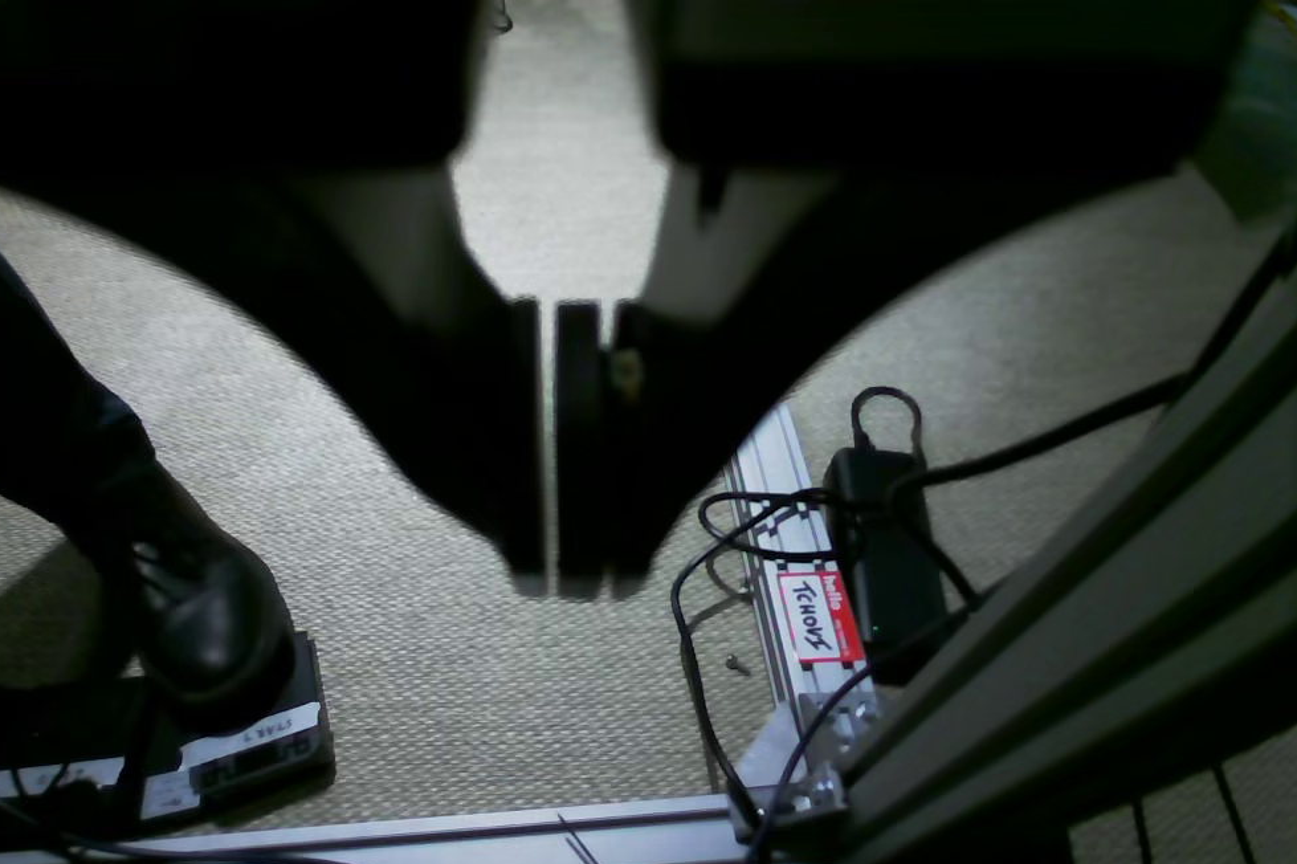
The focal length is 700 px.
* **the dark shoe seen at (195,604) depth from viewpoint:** 21 inches
